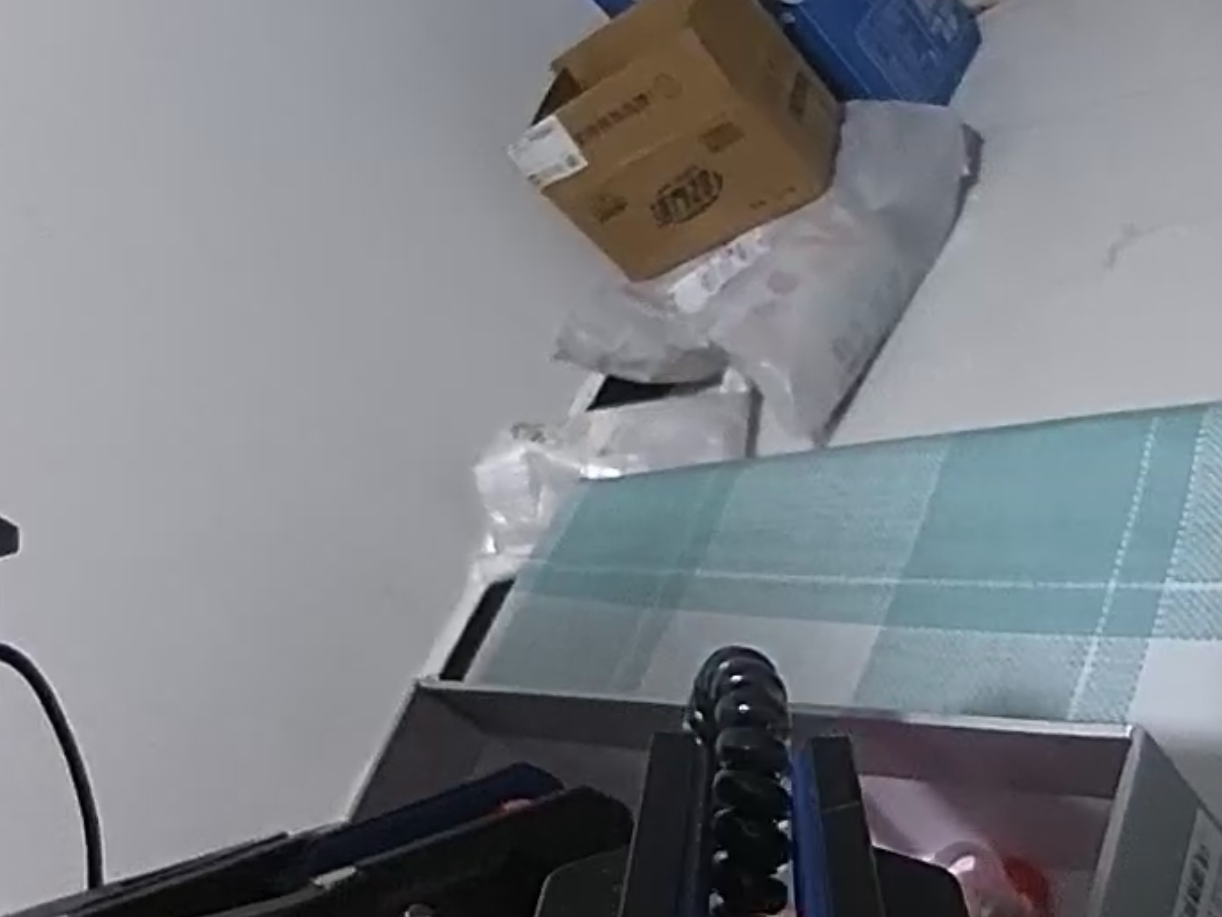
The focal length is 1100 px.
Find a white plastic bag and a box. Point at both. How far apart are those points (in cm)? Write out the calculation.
White plastic bag: pixel (797, 304), depth: about 101.2 cm
Box: pixel (679, 127), depth: about 102.7 cm
Difference across the image: about 21.1 cm
Depth difference = 102.7 - 101.2 = 1.5 cm
Total distance = sqrt(difference across the image^2 + depth difference^2) = sqrt(21.1^2 + 1.5^2) = 21.2 cm
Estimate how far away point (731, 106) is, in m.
1.001
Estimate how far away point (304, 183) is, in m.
1.001
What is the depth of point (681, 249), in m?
1.133
